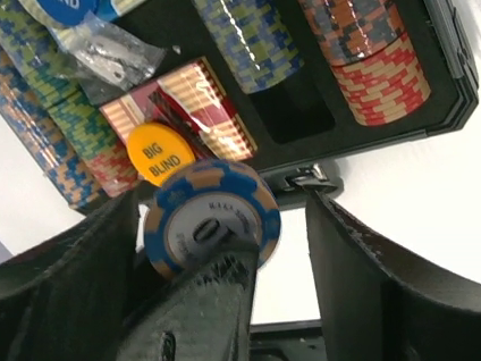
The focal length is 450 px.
L/R of the yellow button w.r.t. gripper	left
the yellow button forward offset from the gripper tips along the gripper's axis (centimetres)	9.2
measured fingertip distance to the chip located at (x=216, y=201) (centimetres)	2.6
